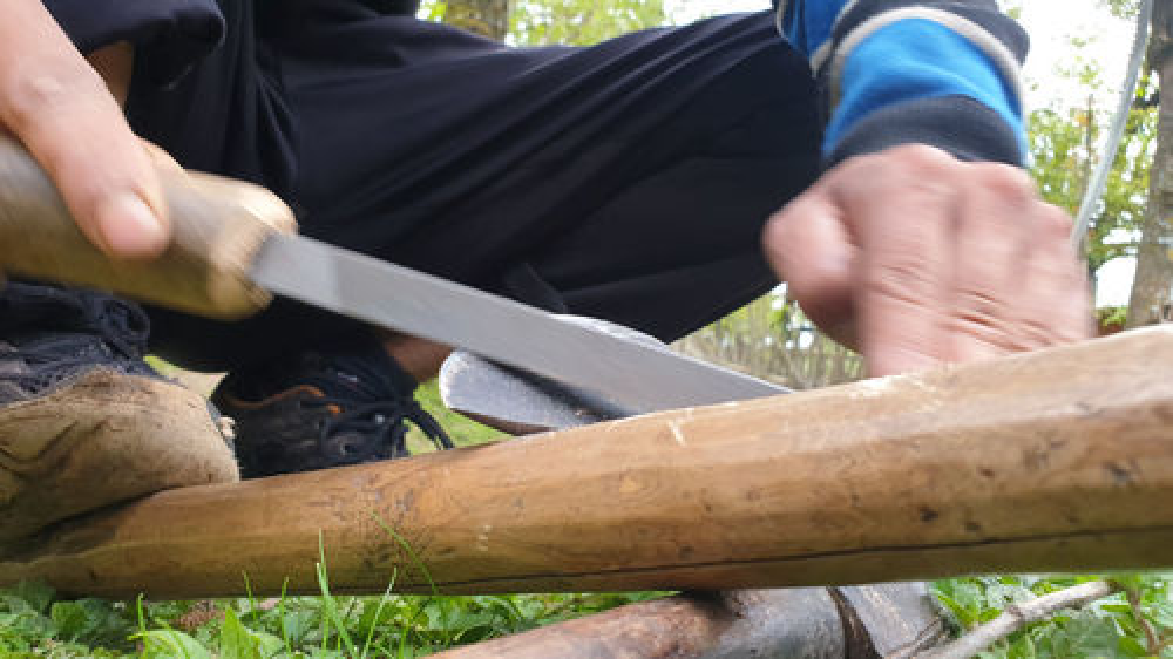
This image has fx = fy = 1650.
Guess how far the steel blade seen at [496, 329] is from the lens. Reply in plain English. The steel blade seen at [496, 329] sits about 0.542 meters away.
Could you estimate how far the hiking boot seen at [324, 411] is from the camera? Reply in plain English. Close to 0.852 meters.
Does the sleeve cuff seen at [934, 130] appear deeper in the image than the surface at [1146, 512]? Yes.
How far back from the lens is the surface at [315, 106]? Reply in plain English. It's roughly 0.905 meters from the lens.
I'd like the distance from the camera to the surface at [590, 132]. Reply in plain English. It's about 0.913 meters away.
